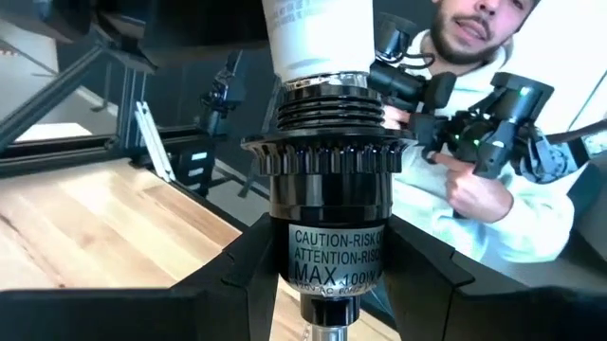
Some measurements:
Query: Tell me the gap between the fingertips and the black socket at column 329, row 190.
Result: 3.2cm
